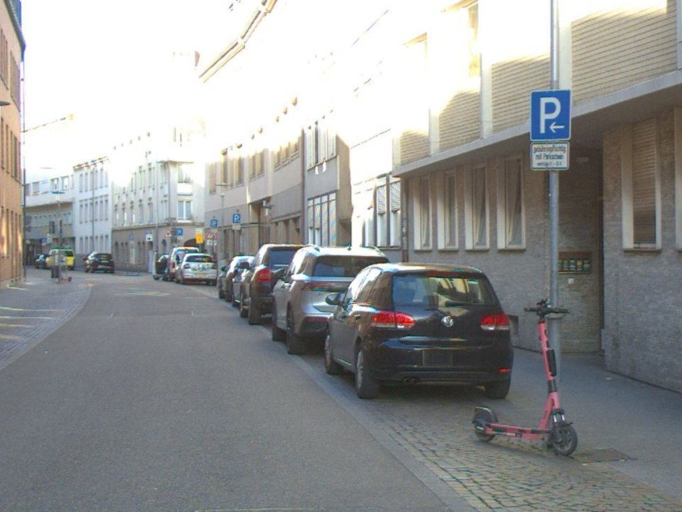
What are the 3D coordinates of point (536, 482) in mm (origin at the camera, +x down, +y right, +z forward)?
(1533, 1386, 8123)

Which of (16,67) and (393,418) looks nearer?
(393,418)

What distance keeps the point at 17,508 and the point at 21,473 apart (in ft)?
3.93

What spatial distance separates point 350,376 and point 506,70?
5349 mm

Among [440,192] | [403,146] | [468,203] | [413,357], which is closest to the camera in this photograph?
[413,357]

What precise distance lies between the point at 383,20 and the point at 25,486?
70.0 feet

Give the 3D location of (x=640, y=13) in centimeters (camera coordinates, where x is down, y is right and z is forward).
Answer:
(-264, 341, 1288)

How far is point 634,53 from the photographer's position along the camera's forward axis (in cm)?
1299

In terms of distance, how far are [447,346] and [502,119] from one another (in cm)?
625

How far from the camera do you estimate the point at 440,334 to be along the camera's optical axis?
1251 centimetres

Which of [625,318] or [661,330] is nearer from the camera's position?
[661,330]

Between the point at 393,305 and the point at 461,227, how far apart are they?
9.51 metres

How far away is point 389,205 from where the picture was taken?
91.4 feet

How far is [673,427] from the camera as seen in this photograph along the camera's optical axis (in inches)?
408

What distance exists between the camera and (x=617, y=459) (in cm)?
929

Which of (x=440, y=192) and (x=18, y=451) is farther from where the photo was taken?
(x=440, y=192)

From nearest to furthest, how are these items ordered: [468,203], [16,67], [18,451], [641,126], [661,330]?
[18,451]
[661,330]
[641,126]
[468,203]
[16,67]

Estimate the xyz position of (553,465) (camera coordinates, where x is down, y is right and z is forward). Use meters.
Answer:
(1.58, 1.67, 8.99)

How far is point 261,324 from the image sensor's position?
2550 cm

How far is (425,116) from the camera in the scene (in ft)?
77.8

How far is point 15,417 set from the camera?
1190 cm

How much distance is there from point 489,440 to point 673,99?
4122mm

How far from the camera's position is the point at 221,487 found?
7877mm
